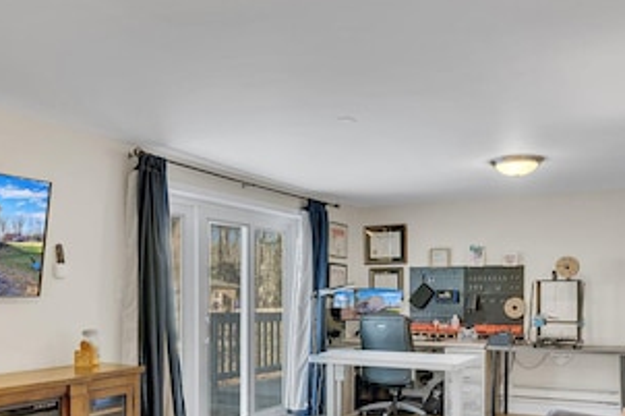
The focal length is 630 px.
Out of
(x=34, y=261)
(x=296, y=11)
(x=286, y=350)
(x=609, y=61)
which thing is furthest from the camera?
(x=286, y=350)

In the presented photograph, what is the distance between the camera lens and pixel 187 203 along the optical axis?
511 cm

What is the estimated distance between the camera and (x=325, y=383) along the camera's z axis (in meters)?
5.46

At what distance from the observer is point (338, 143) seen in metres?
4.30

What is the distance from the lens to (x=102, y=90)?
3.21 metres

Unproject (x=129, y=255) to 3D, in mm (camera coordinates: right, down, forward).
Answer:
(-1218, 329, 4188)

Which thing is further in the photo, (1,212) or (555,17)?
(1,212)

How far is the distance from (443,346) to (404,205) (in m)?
1.73

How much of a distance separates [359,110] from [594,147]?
1.87 meters

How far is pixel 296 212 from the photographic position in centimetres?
629

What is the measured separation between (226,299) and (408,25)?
11.6 feet

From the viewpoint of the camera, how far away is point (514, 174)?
4.89 meters

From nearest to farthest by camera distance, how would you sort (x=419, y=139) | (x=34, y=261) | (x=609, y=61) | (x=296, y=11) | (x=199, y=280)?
(x=296, y=11)
(x=609, y=61)
(x=34, y=261)
(x=419, y=139)
(x=199, y=280)

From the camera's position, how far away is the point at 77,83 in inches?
123

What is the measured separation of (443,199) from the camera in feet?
22.5

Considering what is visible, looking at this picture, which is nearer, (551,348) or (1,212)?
(1,212)

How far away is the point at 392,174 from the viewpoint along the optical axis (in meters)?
5.37

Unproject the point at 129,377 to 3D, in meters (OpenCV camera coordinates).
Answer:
(-1.08, 1.00, 3.61)

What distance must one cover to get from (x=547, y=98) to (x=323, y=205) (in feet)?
11.3

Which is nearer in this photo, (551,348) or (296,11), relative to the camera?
(296,11)

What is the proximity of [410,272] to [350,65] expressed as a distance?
14.9 feet

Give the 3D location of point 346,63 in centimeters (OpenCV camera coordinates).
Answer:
(15, -61, 286)

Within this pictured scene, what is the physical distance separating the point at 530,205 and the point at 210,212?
3.31 m
